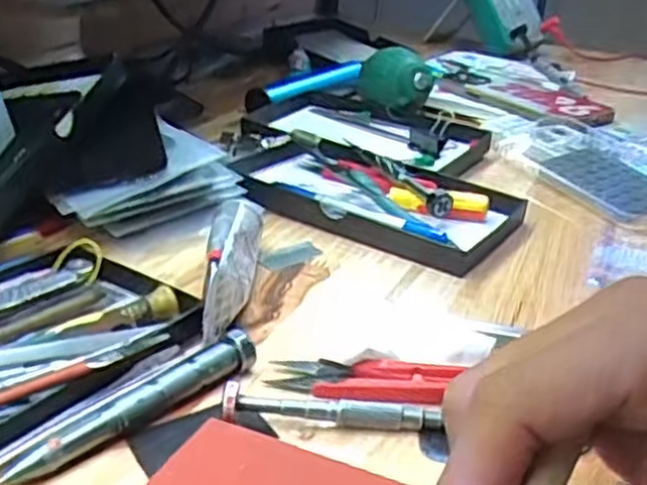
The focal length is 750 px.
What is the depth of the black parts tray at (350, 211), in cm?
48.7
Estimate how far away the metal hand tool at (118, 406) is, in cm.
29.3
